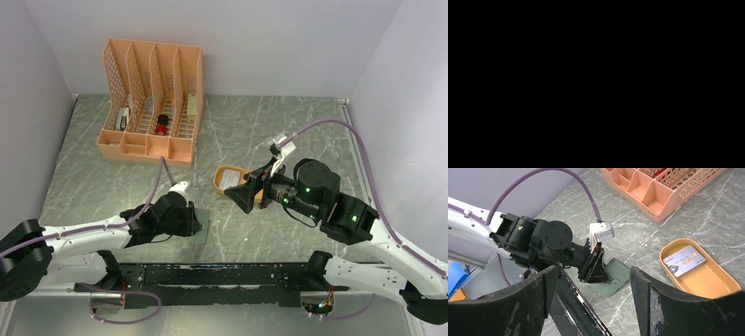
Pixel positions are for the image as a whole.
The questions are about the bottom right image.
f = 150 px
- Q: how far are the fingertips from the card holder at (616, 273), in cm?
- The distance from the fingertips to the card holder at (616, 273) is 29.1 cm.
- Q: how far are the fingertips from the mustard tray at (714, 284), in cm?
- The distance from the fingertips to the mustard tray at (714, 284) is 37.6 cm.
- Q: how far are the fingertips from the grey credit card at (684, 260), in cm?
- The distance from the fingertips to the grey credit card at (684, 260) is 33.7 cm.
